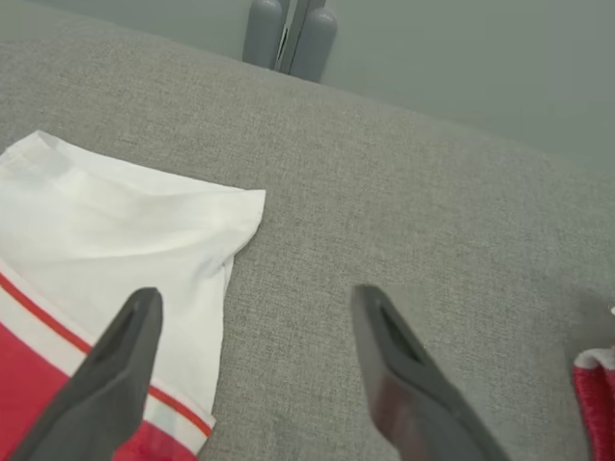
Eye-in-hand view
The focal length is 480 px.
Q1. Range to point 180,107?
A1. Approximately 0.291 m.

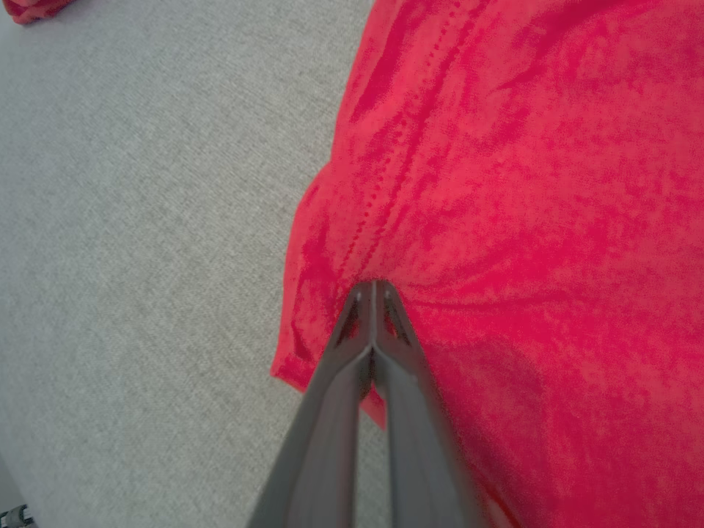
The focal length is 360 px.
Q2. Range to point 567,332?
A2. Approximately 0.099 m.

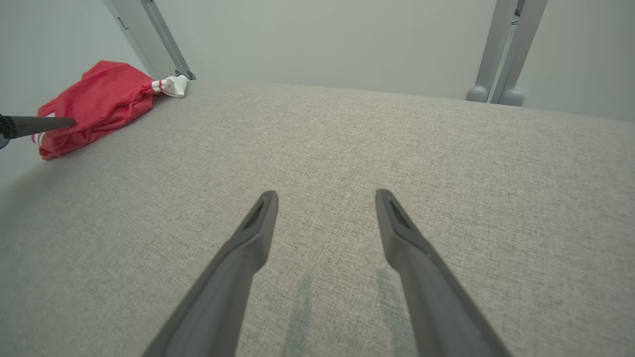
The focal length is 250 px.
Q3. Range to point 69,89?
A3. Approximately 0.341 m.

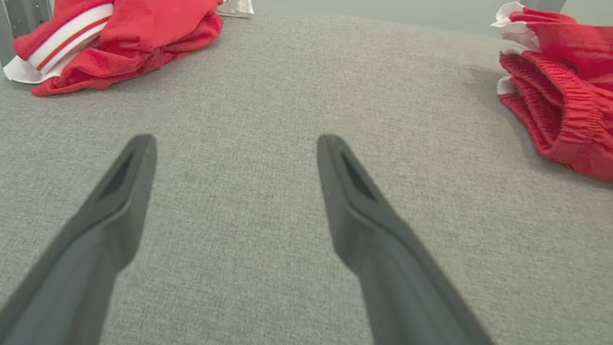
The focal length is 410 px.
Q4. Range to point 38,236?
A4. Approximately 0.199 m.

